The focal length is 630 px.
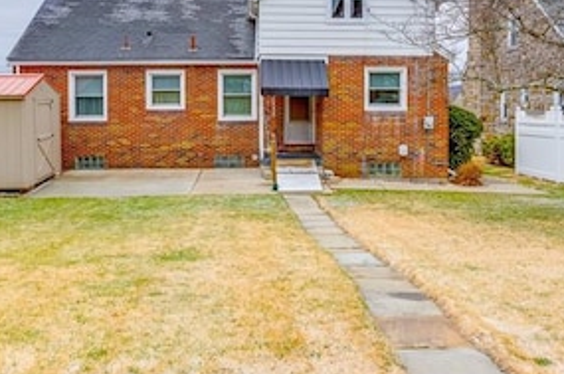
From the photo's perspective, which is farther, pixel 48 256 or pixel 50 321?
pixel 48 256

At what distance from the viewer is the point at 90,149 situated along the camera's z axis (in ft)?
59.6

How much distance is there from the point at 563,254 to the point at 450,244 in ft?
4.36

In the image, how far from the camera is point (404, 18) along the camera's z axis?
1591 centimetres

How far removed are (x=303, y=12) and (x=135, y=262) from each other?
10317mm

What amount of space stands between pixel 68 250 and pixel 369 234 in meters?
4.12

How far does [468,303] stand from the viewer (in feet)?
18.9

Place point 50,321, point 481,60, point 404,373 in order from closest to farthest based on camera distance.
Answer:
point 404,373
point 50,321
point 481,60

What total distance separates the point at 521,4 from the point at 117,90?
11509mm

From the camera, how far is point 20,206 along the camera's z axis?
12.0 metres

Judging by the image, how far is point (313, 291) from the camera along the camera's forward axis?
244 inches

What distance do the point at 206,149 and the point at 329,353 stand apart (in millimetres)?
14179

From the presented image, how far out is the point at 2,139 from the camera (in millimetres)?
13565

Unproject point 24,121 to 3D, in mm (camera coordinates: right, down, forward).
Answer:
(-5749, -1474, 13699)

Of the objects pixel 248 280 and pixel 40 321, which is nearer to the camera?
pixel 40 321

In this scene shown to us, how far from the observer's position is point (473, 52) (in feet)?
55.9

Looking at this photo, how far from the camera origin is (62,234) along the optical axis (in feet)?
30.1

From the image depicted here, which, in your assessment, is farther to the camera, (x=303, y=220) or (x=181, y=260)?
(x=303, y=220)

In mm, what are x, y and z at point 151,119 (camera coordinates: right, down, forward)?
(-3856, -2012, 18202)

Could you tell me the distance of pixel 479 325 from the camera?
17.0ft

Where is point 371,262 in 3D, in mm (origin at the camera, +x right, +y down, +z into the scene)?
(1032, 846, 7543)

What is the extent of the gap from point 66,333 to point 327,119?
11912 mm

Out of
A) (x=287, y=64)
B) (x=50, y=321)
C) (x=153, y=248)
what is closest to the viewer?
(x=50, y=321)
